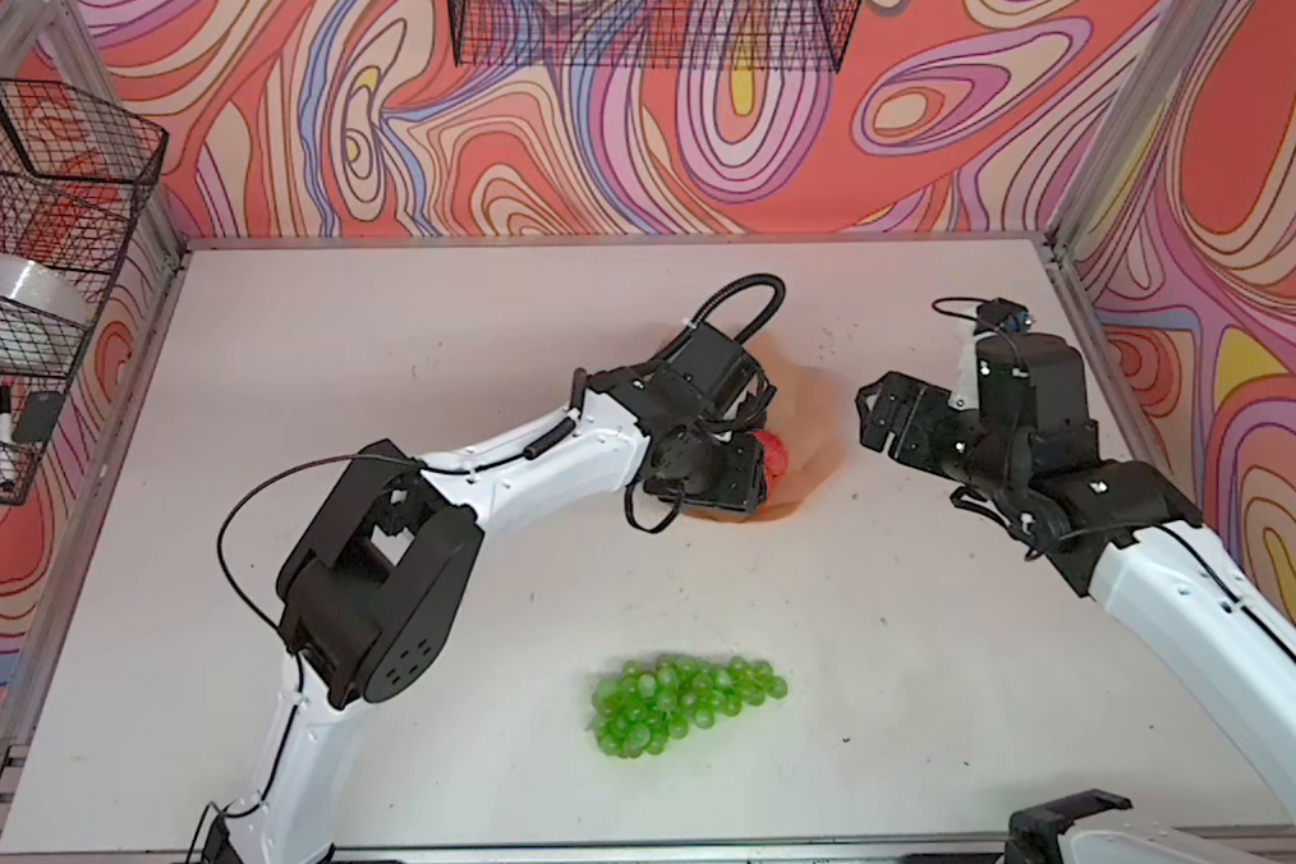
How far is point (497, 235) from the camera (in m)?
1.278
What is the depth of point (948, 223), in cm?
128.9
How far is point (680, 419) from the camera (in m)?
0.695
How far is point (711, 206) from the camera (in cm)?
125.2
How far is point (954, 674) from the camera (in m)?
0.876
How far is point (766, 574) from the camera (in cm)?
94.3
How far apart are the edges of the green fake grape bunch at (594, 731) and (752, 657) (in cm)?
15.7
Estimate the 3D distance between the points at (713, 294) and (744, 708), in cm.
38.2
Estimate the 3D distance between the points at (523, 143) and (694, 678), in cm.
66.5
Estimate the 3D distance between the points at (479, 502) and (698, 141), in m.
0.746
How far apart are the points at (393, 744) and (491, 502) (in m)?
0.491
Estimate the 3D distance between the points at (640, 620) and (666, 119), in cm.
59.2
